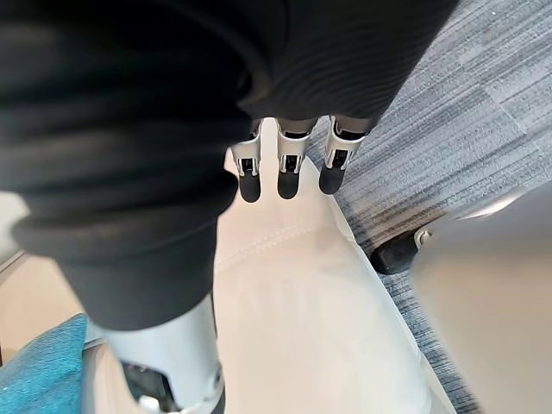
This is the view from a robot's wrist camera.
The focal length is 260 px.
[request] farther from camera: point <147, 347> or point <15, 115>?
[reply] Between point <147, 347> and point <15, 115>, the more distant from the lens is point <147, 347>.
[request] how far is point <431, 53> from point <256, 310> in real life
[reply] Straight-line distance, point <256, 310> to point <431, 53>: 26.2 in.
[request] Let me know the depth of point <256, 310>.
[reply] The distance from the camera to point <256, 310> is 9.9 in.
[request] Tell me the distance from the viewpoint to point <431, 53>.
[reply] The camera is separated from point <431, 53> by 22.4 in.
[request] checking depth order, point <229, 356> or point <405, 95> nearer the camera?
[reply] Checking point <229, 356> against point <405, 95>, the one with less depth is point <229, 356>.
